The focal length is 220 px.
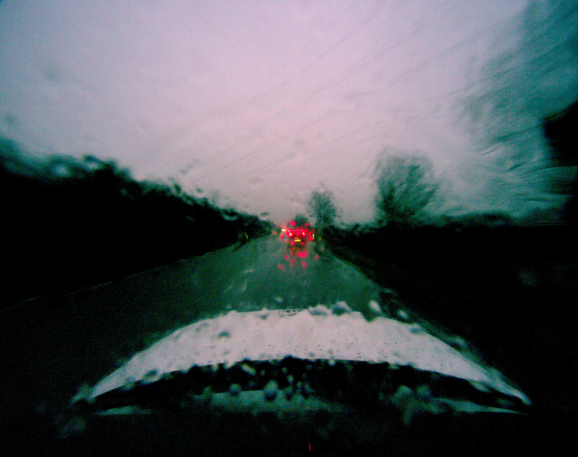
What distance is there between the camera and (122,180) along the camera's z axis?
1417 centimetres

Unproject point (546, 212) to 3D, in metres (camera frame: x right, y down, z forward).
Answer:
(6.86, -0.39, 5.85)

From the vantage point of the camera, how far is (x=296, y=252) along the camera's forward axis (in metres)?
18.7

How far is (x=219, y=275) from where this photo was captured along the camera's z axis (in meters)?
7.43

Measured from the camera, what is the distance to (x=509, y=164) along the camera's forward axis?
25.0 ft

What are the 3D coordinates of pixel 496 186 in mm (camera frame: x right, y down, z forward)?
(7655, -1495, 8122)

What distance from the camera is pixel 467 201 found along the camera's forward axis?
961 cm

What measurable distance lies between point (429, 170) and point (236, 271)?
14.3 metres

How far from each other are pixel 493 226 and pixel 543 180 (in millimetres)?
2649

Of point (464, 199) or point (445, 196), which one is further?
point (445, 196)

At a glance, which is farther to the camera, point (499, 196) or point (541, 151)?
point (499, 196)

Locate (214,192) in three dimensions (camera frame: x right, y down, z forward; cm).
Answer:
(-1069, -470, 2933)

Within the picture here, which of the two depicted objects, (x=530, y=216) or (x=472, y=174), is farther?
(x=472, y=174)

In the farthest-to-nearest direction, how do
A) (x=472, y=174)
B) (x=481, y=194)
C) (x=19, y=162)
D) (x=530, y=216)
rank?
1. (x=19, y=162)
2. (x=481, y=194)
3. (x=472, y=174)
4. (x=530, y=216)

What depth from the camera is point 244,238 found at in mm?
29010

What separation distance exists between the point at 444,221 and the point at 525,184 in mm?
3314

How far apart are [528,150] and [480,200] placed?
2330 millimetres

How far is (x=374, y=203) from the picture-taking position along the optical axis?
61.2 ft

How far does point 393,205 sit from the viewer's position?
15.2 m

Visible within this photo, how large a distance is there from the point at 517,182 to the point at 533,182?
1.25 ft

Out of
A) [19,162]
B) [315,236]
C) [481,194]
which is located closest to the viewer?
[481,194]

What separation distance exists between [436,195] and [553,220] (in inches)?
328

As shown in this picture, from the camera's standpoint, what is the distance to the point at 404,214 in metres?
13.8
